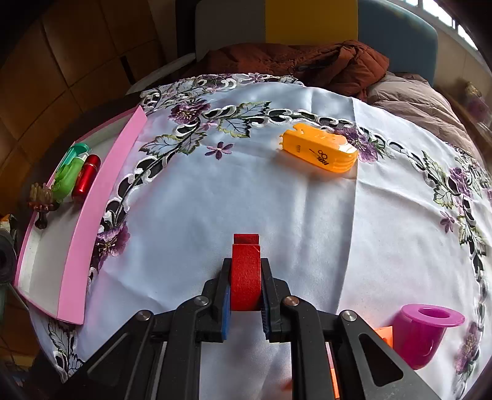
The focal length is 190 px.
> Suppose we store range-from-camera for the red block at column 245, row 277 and the orange comb attachment. Which gets the maximum of the two ranges, the orange comb attachment or the red block at column 245, row 277? Return JSON.
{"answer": "the orange comb attachment"}
> Suppose we store range-from-camera for the red block at column 245, row 277 and the orange comb attachment. Which gets the minimum of the two ranges, the orange comb attachment or the red block at column 245, row 277? Return JSON.
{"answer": "the red block"}
> If the orange comb attachment were stacked directly on top of the red block at column 245, row 277, which way would the orange comb attachment have to shift sideways in the image: right or left? Return JSON.
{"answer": "left"}
> A person faces the camera. To push the orange comb attachment toward the red block at column 245, row 277, which way should they slide it, their left or right? Return JSON.
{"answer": "right"}
> After a quarter turn clockwise of the image, which of the red block at column 245, row 277 or the orange comb attachment lies closer to the left edge? Return JSON.
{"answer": "the red block"}
